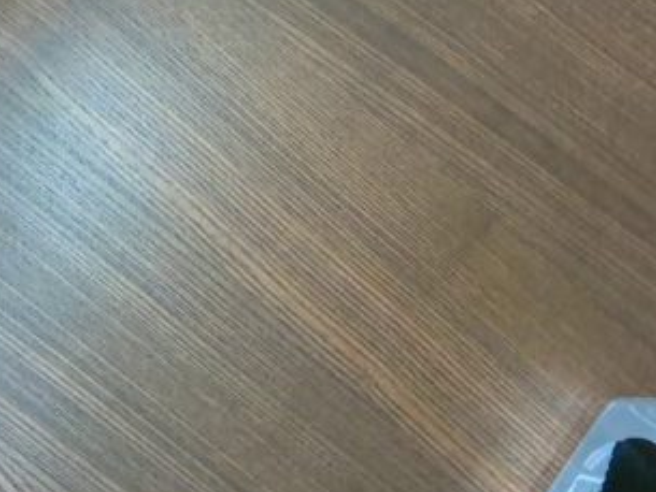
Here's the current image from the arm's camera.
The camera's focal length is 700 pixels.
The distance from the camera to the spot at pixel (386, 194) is 32.3 cm.
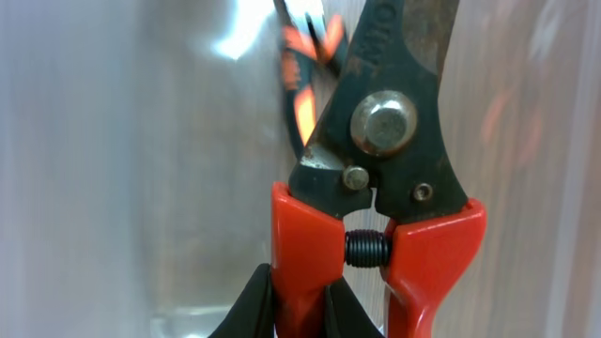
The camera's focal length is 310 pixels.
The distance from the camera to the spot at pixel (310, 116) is 16.5 cm.
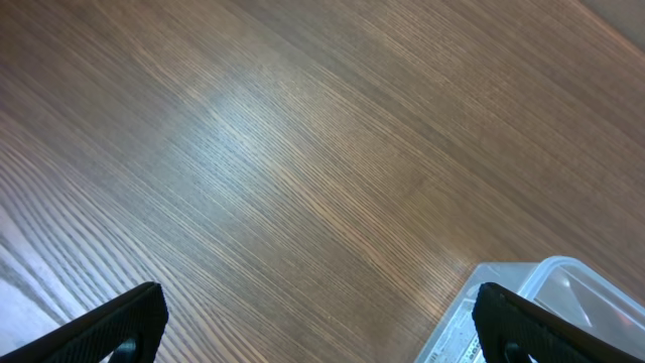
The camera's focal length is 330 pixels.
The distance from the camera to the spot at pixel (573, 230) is 32.5 cm.
